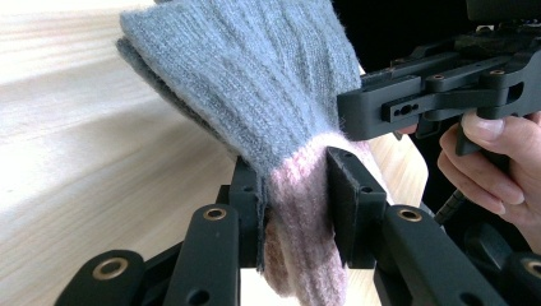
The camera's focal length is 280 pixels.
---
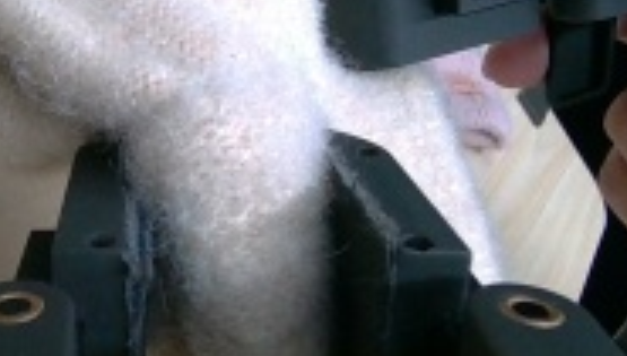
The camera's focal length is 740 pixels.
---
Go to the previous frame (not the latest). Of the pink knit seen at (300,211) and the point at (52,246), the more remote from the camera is the point at (52,246).
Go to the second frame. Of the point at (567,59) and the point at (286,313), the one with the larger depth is the point at (567,59).
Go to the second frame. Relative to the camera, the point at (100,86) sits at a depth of 0.08 m.
